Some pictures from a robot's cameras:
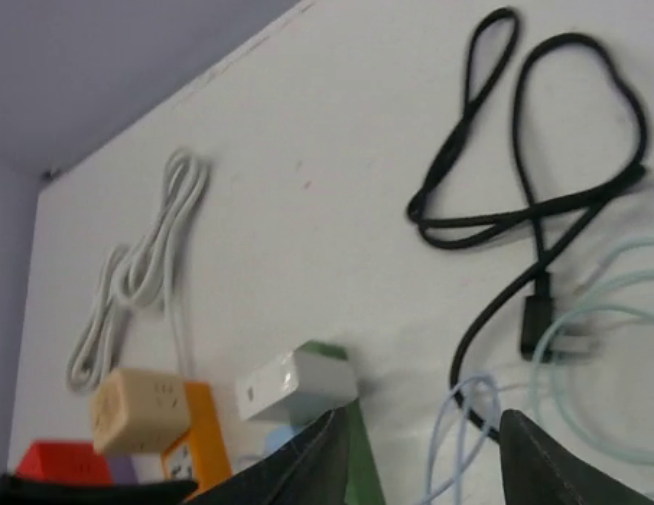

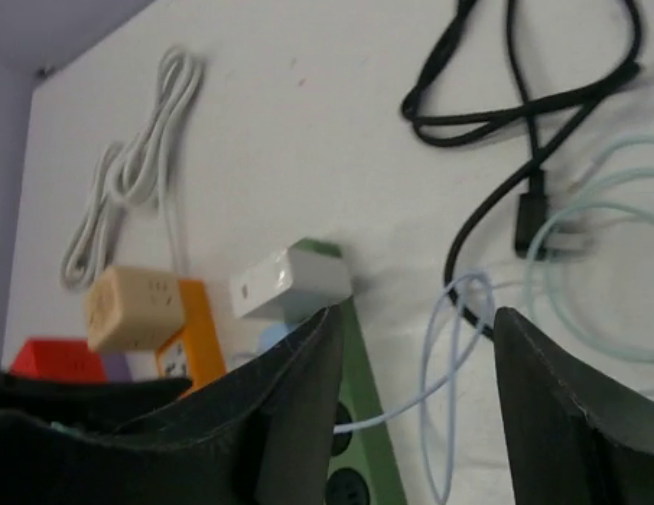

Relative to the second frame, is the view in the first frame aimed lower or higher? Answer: higher
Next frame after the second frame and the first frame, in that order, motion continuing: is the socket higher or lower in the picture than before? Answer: lower
